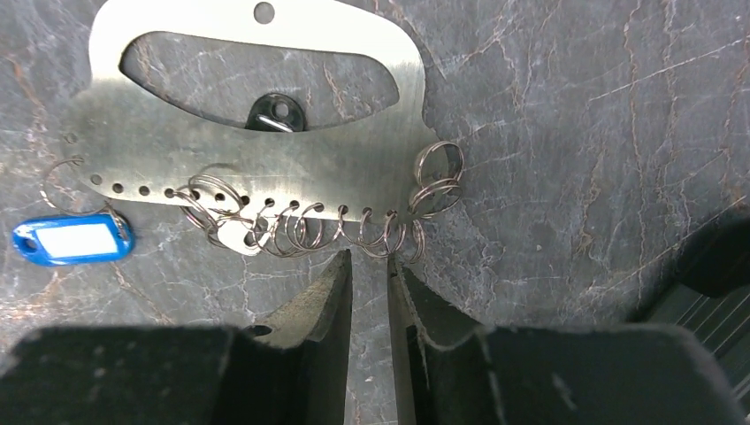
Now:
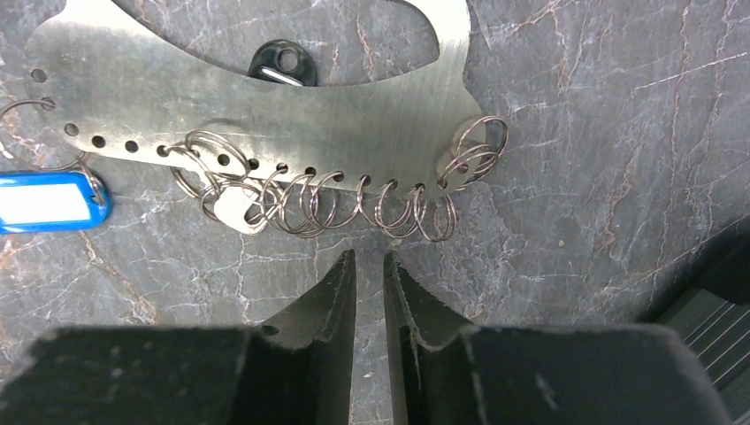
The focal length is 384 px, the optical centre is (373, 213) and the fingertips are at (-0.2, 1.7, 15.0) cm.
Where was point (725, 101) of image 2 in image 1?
[682, 103]
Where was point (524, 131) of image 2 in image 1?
[487, 147]
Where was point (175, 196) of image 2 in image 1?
[185, 226]
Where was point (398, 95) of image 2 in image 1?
[365, 135]
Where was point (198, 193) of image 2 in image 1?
[203, 224]
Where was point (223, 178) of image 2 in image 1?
[220, 214]
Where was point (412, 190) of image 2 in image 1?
[386, 216]
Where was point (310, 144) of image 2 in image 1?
[292, 181]
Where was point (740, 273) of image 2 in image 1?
[713, 266]
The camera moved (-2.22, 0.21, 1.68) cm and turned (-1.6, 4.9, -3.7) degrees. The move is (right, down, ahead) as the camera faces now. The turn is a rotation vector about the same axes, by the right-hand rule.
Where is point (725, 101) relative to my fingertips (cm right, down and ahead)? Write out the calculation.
Same point in image 1: (682, 103)
Lens distortion: small
With the camera's turn undone = (682, 103) rotated by (1.6, -4.9, 3.7) degrees = (640, 117)
Shift in x = 640 − 725 = -85 px
Pixels from centre = 640 − 373 = 267 px
Depth = (focal length × move right − pixels from centre × move ahead) / shift = (384 × (-2.22) − 267 × 1.68) / (-85) = (-852.48 − 448.56) / (-85) = -1301.04 / (-85) = 15.3 cm
Right of the camera ≈ 14.2 cm
Down from the camera ≈ -4.5 cm
From the fingertips = (right, down, depth) − fingertips = (14.2, -4.5, 15.3) − (-0.2, 1.7, 15.0) = (14.4, -6.2, 0.3) cm
Is that point where the fingertips would close? no
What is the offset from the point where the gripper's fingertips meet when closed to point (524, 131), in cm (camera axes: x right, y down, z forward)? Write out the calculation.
Same point in image 1: (487, 147)
Lens distortion: small
With the camera's turn undone = (487, 147) rotated by (1.6, -4.9, 3.7) degrees = (457, 144)
Shift in x = 457 − 524 = -67 px
Pixels from centre = 457 − 373 = 84 px
Depth = (focal length × move right − pixels from centre × move ahead) / shift = (384 × (-2.22) − 84 × 1.68) / (-67) = (-852.48 − 141.12) / (-67) = -993.6 / (-67) = 14.8 cm
Right of the camera = (x − centre x) × depth / focal length = (524 − 373) × 14.8 / 384 = 5.8 cm
Down from the camera = (y − centre y) × depth / focal length = (131 − 213) × 14.8 / 384 = -3.2 cm
From the fingertips = (right, down, depth) − fingertips = (5.8, -3.2, 14.8) − (-0.2, 1.7, 15.0) = (6.0, -4.9, -0.2) cm
Is that point where the fingertips would close? no
